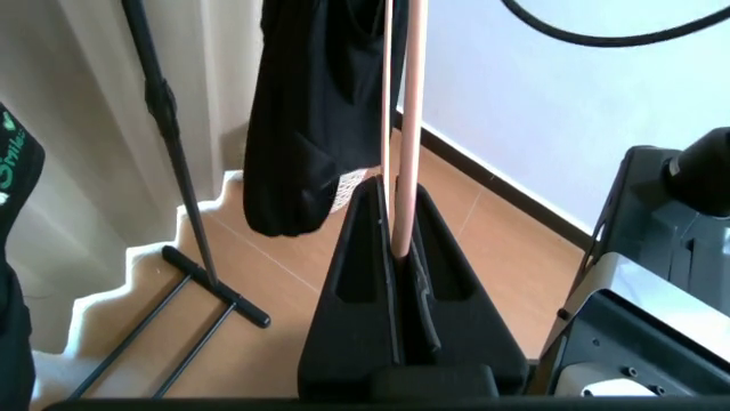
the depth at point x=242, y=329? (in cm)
110.8 cm.
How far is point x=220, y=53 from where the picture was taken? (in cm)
82.1 cm.
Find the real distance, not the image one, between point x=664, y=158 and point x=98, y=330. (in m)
1.296 m.
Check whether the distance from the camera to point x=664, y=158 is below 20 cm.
Nope.
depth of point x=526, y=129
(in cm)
137.5 cm.
